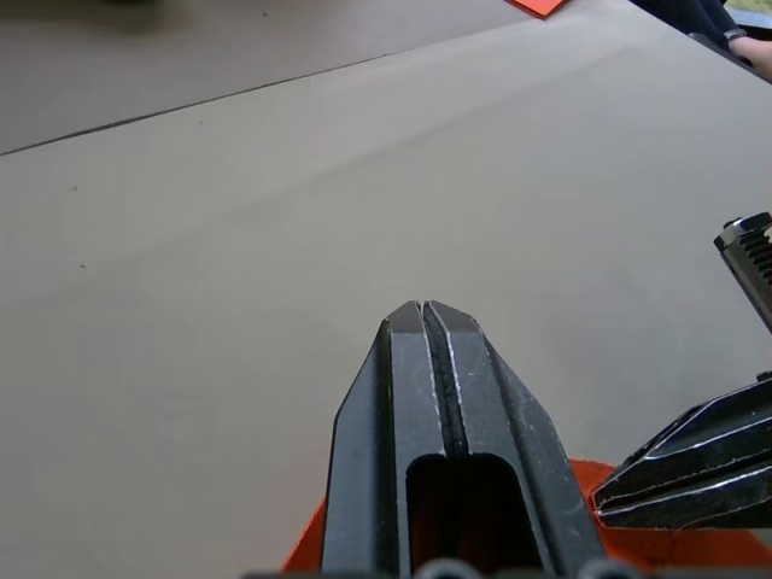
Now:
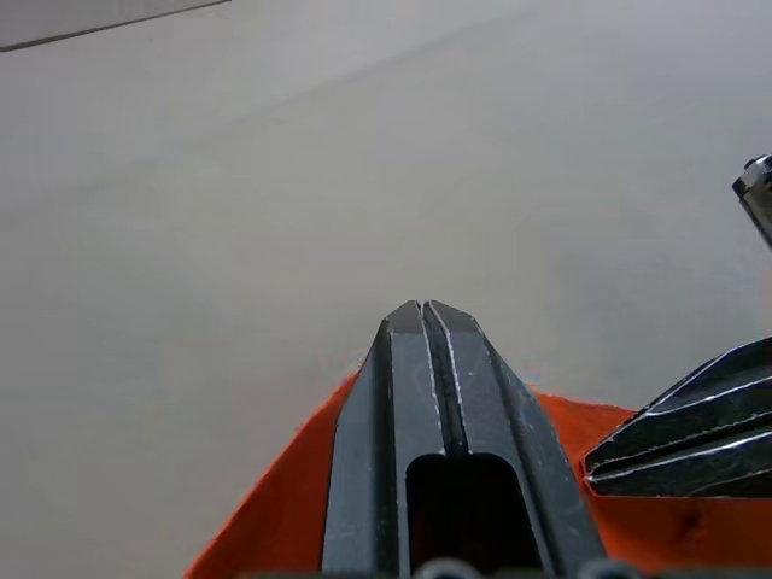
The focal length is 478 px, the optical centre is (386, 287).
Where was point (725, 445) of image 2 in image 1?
[710, 486]
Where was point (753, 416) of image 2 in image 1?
[733, 461]
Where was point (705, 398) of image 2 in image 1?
[693, 445]
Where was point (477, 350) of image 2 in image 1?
on the gripper
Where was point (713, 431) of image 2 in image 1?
[700, 473]
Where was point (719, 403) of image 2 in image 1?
[705, 449]
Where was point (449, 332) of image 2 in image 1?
on the gripper
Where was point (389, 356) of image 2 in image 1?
on the gripper
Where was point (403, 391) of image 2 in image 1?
on the gripper
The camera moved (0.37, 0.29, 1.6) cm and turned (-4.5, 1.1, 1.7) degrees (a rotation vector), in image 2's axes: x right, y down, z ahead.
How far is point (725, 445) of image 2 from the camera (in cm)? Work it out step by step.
In image 1: (710, 486)
Lens distortion: small
Without the rotation = (710, 486) rotated by (4.5, -1.1, -1.7) degrees = (693, 432)
Parallax in x = 693 − 725 = -32 px
Pixels from centre = 693 − 386 = 307 px
Depth = (focal length × move right − pixels from centre × move ahead) ÷ parallax = (478 × 0.37 − 307 × 1.6) ÷ (-32) = (176.86 − 491.2) ÷ (-32) = -314.34 ÷ (-32) = 9.8 cm
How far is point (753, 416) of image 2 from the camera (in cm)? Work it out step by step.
In image 1: (733, 461)
Lens distortion: small
Without the rotation = (733, 461) rotated by (4.5, -1.1, -1.7) degrees = (715, 408)
Parallax in x = 715 − 753 = -38 px
Pixels from centre = 715 − 386 = 329 px
Depth = (focal length × move right − pixels from centre × move ahead) ÷ parallax = (478 × 0.37 − 329 × 1.6) ÷ (-38) = (176.86 − 526.4) ÷ (-38) = -349.54 ÷ (-38) = 9.2 cm
